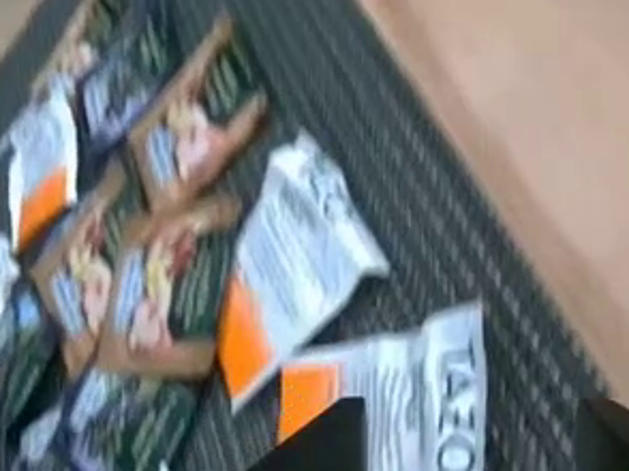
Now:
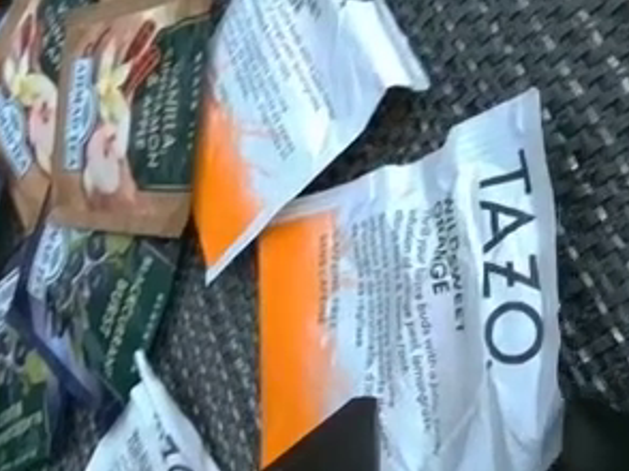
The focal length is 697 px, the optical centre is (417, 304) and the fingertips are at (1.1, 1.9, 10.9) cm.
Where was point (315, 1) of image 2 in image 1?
[313, 220]
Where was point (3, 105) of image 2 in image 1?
[63, 282]
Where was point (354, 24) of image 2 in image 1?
[339, 235]
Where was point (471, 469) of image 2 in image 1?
out of view
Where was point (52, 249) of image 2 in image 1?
[94, 390]
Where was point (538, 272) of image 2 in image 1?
[474, 418]
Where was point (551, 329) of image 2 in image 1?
[479, 458]
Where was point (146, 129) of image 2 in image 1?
[183, 301]
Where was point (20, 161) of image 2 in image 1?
[73, 324]
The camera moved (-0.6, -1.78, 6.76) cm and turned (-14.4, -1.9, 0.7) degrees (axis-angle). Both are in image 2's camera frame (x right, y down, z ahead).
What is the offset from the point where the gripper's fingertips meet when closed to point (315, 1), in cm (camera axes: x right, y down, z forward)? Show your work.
In image 1: (313, 220)
Lens distortion: small, but the parallax is too slight for a reliable depth
Estimated depth ≈ 14.9 cm
Right of the camera = (x − centre x) × depth ÷ focal length = (315 − 417) × 14.9 ÷ 697 = -2.2 cm
Down from the camera = (y − centre y) × depth ÷ focal length = (1 − 304) × 14.9 ÷ 697 = -6.5 cm
Offset = (right, down, depth) − fingertips = (-2.2, -6.5, 14.9) − (1.1, 1.9, 10.9) = (-3.3, -8.4, 4.0) cm
Would the fingertips close on that exact spot? no
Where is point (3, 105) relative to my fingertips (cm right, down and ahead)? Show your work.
In image 1: (63, 282)
Lens distortion: small
With the camera's turn undone = (63, 282) rotated by (14.4, 1.9, -0.7) degrees = (77, 108)
Disparity in x = 77 − 3 = 74 px
Pixels from centre = 77 − 417 = -340 px
Depth = (focal length × move right − pixels from centre × move ahead) ÷ disparity = (697 × (-0.6) − (-340) × 6.76) ÷ 74 = (-418.2 − (-2298.4)) ÷ 74 = 1880.2 ÷ 74 = 25.4 cm
Right of the camera ≈ -15.3 cm
Down from the camera ≈ -7.3 cm
Offset = (right, down, depth) − fingertips = (-15.3, -7.3, 25.4) − (1.1, 1.9, 10.9) = (-16.4, -9.2, 14.5) cm
Would the fingertips close on that exact spot? no
